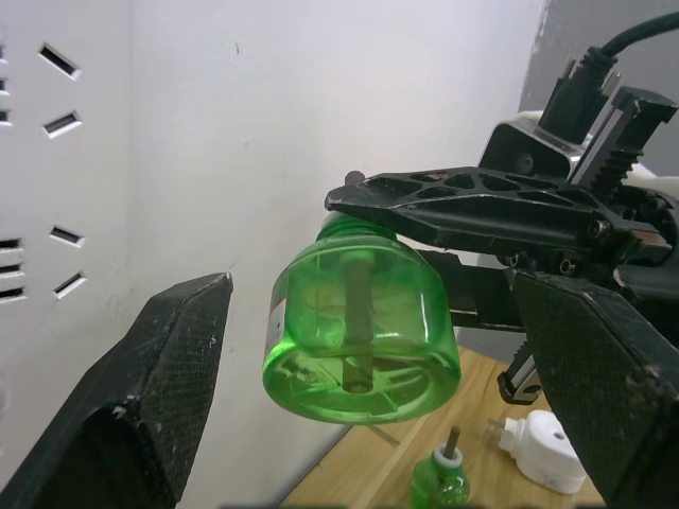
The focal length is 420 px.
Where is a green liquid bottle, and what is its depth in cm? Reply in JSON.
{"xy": [362, 349], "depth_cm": 8.8}
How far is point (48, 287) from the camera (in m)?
0.14
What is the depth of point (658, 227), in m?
0.13
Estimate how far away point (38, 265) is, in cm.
13.2
